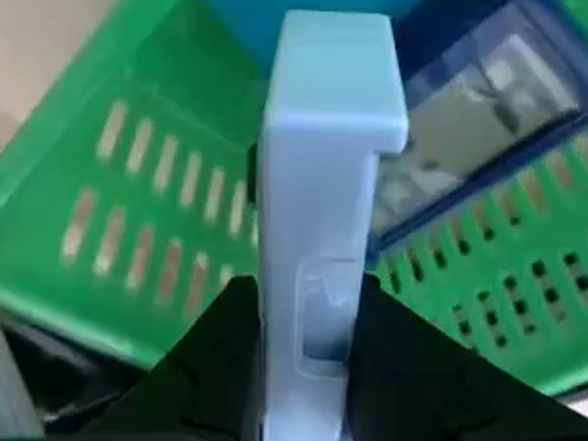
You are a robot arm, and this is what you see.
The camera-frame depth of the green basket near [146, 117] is 15.1 centimeters.
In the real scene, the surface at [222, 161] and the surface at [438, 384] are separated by 10.9 centimeters, point to point.
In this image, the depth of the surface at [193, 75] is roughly 14.9 centimeters.
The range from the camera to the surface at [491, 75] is 12.9 centimeters.
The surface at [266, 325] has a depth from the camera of 8.9 centimeters.
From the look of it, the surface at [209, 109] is 15.8 centimeters from the camera.
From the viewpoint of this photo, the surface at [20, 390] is 17.9 centimeters away.
